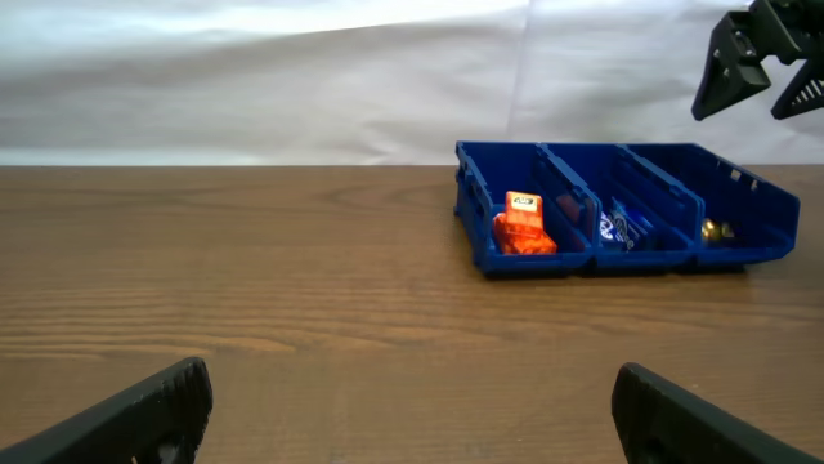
### For the blue box near (671, 181), what's the left/right correction for the gripper?
Just about 241 millimeters to the right.

### How far in front of the tool tip does the blue box near (671, 181) sit along the approach axis, ignoring sideways offset?
About 329 millimeters.

